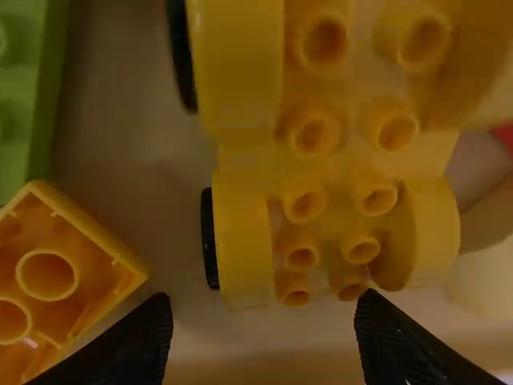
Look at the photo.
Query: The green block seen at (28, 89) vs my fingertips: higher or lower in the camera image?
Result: Higher.
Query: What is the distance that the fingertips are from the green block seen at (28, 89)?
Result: 8.2 cm.
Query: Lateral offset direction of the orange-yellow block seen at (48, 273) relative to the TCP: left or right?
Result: Left.
